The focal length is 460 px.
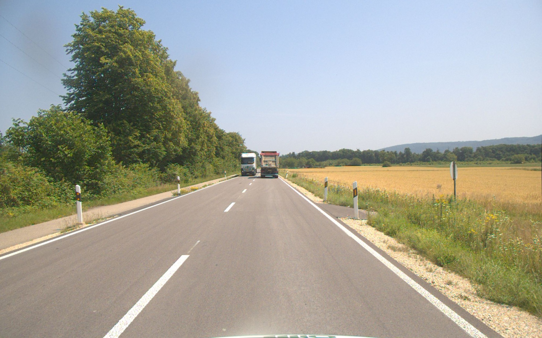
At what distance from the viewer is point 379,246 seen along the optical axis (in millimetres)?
8913

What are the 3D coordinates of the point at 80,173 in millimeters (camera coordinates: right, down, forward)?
(-10202, 385, 23866)

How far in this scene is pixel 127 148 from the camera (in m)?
40.9

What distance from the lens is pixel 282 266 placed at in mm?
7070

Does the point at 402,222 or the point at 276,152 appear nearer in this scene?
the point at 402,222

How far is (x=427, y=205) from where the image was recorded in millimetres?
13277

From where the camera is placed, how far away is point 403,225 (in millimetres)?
11329

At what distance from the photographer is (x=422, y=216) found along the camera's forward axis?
1244 centimetres

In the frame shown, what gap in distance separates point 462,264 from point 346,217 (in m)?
6.83

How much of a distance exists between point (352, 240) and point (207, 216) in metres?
6.16

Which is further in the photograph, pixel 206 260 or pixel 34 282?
pixel 206 260

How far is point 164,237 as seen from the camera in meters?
10.1

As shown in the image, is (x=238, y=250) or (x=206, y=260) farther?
(x=238, y=250)

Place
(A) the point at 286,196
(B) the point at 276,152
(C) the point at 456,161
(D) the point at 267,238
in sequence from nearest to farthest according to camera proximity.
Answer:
1. (D) the point at 267,238
2. (C) the point at 456,161
3. (A) the point at 286,196
4. (B) the point at 276,152

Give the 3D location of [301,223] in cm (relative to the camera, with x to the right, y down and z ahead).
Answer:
(70, 150, 1245)

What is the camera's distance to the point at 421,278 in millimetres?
6247

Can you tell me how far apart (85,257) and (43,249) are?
1.66 metres

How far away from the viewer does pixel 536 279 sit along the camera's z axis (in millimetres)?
5691

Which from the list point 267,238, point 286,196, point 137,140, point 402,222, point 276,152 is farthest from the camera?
point 276,152

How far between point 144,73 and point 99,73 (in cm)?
493

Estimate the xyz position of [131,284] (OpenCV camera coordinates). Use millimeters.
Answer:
(-1900, 1486, 6003)

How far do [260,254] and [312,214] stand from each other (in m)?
7.07

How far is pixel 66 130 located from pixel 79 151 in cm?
173
